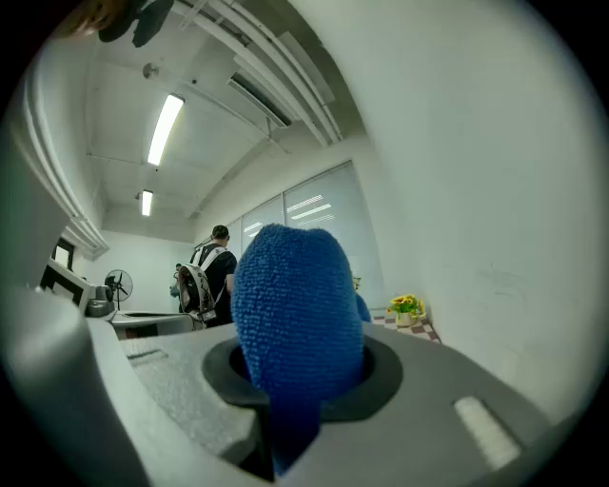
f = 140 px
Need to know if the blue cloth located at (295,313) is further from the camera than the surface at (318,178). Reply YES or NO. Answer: NO
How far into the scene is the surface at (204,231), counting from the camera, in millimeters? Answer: 3657 mm
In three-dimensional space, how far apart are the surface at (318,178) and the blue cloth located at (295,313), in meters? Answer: 1.971 m
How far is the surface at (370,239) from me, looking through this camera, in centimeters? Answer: 135.6 cm
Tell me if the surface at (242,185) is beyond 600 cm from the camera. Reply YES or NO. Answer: NO
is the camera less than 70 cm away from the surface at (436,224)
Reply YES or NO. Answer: YES
